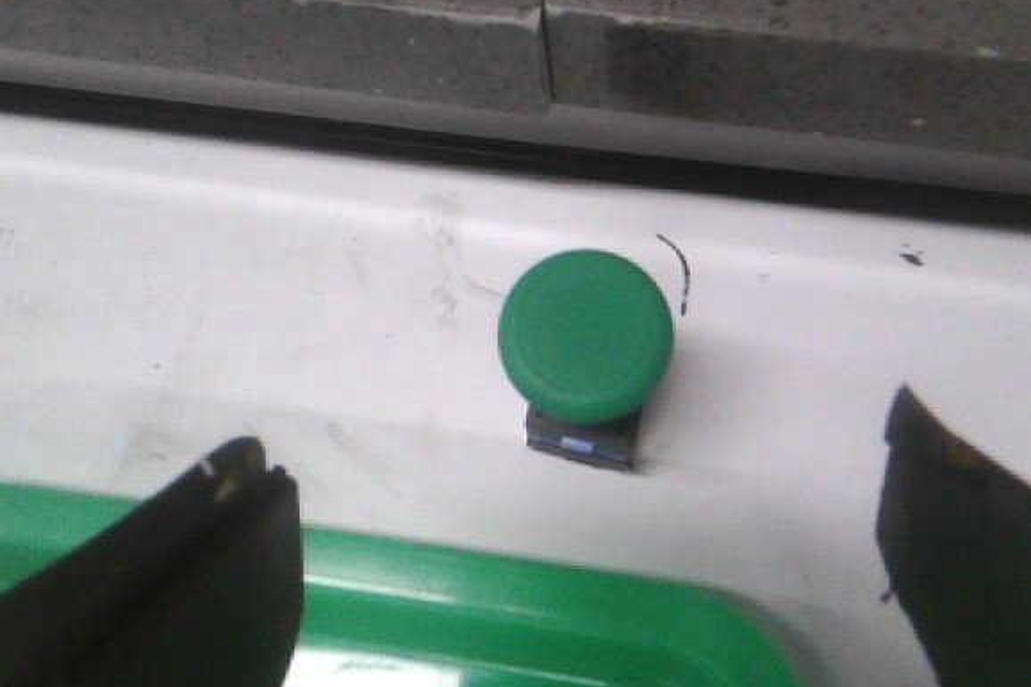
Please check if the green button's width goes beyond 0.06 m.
no

